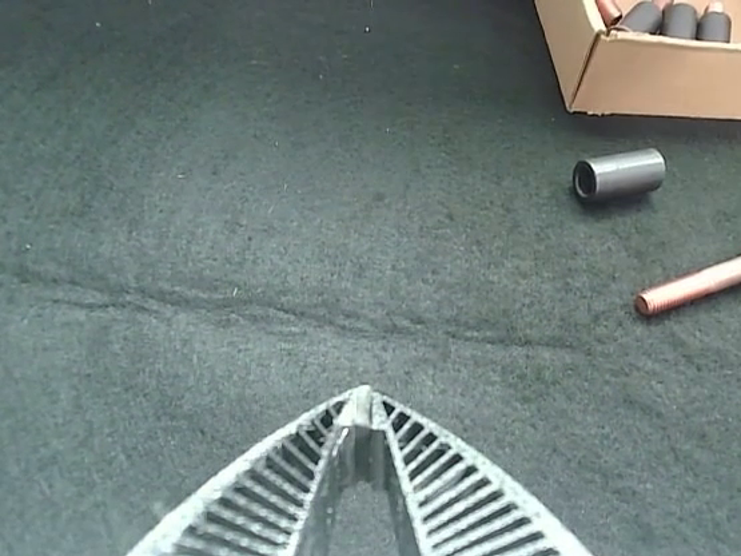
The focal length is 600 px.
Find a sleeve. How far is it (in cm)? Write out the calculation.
Pixel: (618, 177)
Edges: (573, 184), (666, 169)
Apparent size = sqrt((666 - 573)^2 + (184 - 169)^2) = 94 px
Actual size ≈ 3.6 cm
Depth = focal length * actual size / apparent size = 600 * 3.6 / 94 = 23.0 cm
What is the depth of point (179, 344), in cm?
18.7
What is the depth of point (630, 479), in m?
0.190
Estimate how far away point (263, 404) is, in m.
0.182
